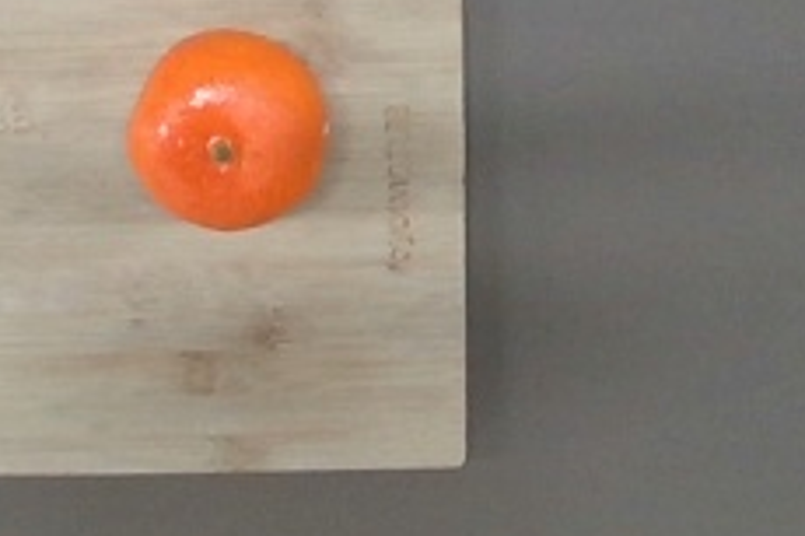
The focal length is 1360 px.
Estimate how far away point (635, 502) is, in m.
0.577
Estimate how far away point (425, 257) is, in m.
0.547
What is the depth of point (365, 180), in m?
0.542
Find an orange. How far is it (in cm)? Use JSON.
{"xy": [232, 113], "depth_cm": 47.9}
